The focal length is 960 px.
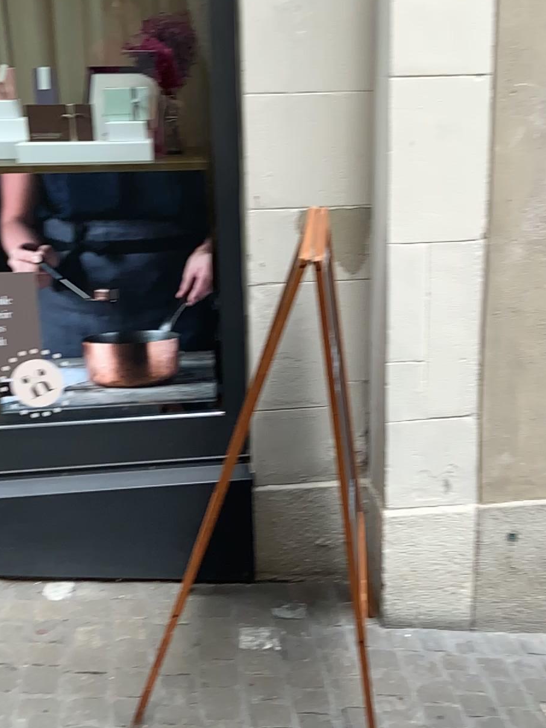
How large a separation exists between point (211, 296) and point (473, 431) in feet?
2.63

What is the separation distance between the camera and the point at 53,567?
2736 millimetres

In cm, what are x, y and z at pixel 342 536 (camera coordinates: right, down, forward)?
(17, 42, 237)

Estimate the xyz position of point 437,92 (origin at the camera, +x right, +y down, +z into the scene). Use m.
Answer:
(0.40, -0.67, 2.35)

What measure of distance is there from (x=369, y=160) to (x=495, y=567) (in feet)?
3.89

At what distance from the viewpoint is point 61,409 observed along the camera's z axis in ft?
8.92

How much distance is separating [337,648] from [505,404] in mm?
787

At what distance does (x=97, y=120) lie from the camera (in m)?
2.92

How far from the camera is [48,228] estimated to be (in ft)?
8.40

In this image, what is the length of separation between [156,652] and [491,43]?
169 cm

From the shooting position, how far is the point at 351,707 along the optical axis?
2318 millimetres

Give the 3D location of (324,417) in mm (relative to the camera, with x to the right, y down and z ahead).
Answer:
(144, 153, 2709)

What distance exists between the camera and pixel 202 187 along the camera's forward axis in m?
2.58

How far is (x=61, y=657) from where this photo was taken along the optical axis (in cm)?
241

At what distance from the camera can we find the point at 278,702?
7.63ft

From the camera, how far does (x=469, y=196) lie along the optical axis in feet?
7.85

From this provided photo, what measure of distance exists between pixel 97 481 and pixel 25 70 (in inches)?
51.1
